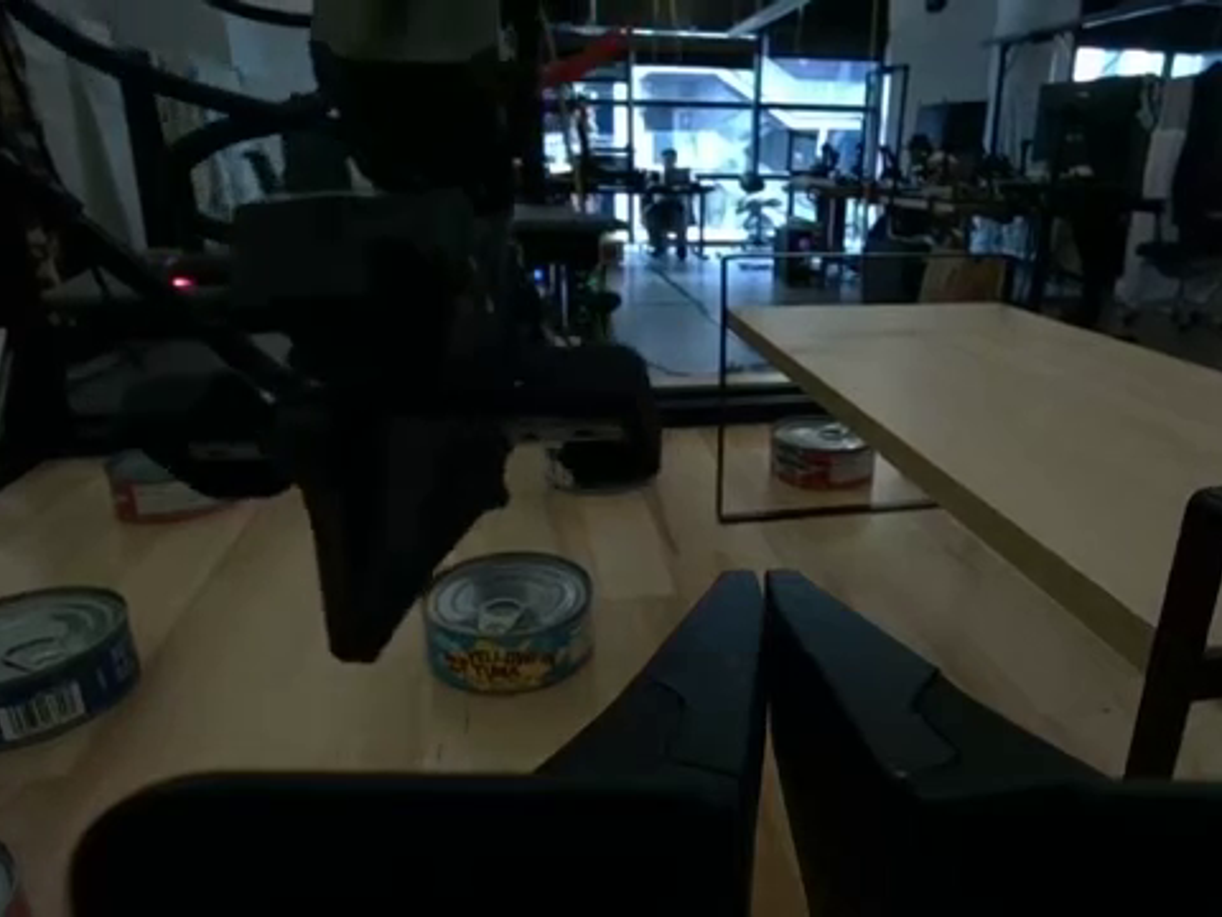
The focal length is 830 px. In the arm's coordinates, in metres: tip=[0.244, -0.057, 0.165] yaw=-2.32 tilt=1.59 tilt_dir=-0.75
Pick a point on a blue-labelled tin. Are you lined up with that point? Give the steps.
Blue-labelled tin: at (11, 671)
Going straight down, the gripper lands: below the picture
Gap right in the picture ≈ -0.294 m
Gap up in the picture ≈ 0.198 m
Picture right, in the arm's axes = (cos(yaw), sin(yaw)) = (cos(-2.32), sin(-2.32)) = (-0.681, -0.732)
Picture up, in the arm's axes = (-sin(yaw), cos(yaw)) = (0.732, -0.681)
Move = gap right · picture right + gap up · picture up = -0.294 · (-0.681, -0.732) + 0.198 · (0.732, -0.681) = (0.345, 0.080) m
Goal = tip + move = (0.244, -0.057) + (0.345, 0.080) = (0.589, 0.023) m
Length of the move = √(0.345² + 0.080²) = 0.354 m
Lined up (within 0.02 m)? 0.354 ≥ 0.02, so no
